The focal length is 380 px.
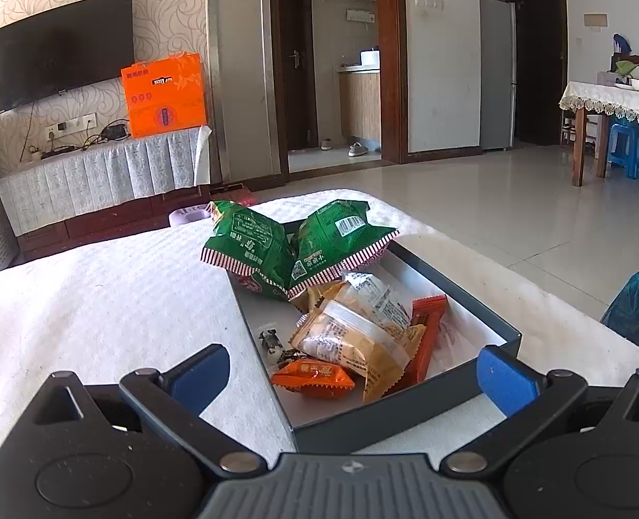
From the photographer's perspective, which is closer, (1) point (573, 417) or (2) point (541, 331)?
(1) point (573, 417)

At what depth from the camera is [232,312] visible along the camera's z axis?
373mm

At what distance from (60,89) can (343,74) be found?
267.1 cm

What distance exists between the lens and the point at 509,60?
2.88 meters

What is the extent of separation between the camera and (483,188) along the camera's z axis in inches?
87.08

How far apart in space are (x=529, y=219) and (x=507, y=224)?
0.15m

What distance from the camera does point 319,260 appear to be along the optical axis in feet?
1.18

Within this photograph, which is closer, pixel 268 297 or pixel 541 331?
pixel 541 331

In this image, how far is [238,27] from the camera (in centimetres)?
197.3

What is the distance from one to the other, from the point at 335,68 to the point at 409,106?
1.26 meters

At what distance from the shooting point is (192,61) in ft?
5.18

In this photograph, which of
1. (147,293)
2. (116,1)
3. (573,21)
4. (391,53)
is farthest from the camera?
(573,21)

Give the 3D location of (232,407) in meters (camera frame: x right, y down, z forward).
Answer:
(-0.065, 0.107, 0.261)

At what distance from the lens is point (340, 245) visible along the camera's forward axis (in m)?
0.36

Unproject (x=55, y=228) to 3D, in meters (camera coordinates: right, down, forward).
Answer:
(-1.397, -0.160, 1.651)

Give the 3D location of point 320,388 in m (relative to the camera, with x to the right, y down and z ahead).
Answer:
(0.000, 0.082, 0.236)

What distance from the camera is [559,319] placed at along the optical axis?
29.9 centimetres

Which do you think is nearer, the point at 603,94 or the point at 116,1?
the point at 116,1

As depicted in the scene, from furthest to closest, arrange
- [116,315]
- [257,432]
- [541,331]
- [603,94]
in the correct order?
[603,94] → [116,315] → [541,331] → [257,432]

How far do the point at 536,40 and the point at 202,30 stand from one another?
372.2cm

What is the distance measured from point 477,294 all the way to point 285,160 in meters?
2.26

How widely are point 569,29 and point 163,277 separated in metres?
4.67

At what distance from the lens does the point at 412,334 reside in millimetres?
248
